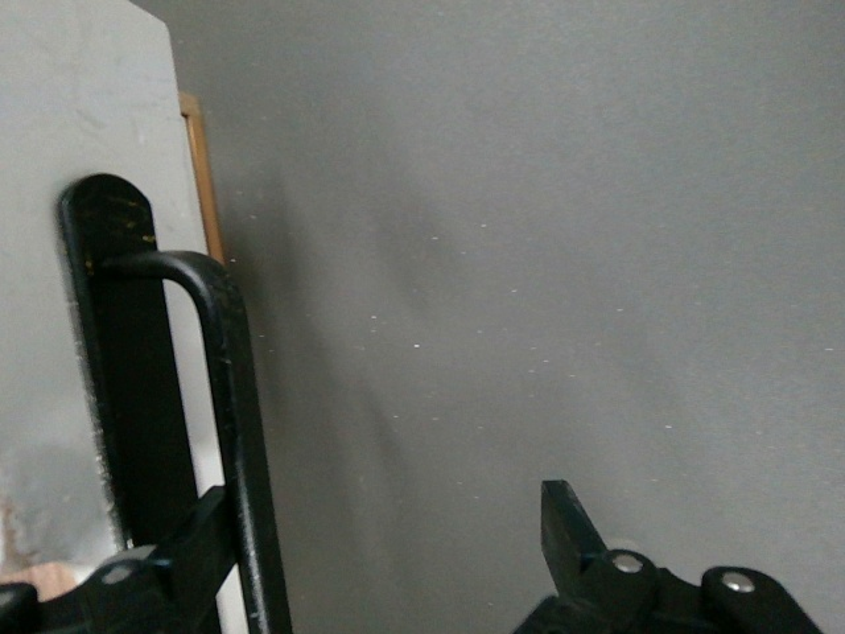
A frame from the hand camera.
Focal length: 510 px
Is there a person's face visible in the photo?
No, no face is visible.
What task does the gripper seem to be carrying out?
It seems to be reaching for a black handle to open or close a door or panel.
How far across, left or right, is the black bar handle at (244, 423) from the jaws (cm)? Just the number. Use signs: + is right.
-3.7
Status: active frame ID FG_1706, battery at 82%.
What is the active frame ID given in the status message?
The active frame ID is FG_1706.
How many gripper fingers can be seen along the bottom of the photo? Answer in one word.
Two
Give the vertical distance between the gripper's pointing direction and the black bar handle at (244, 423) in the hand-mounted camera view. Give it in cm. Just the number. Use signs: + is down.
-3.8
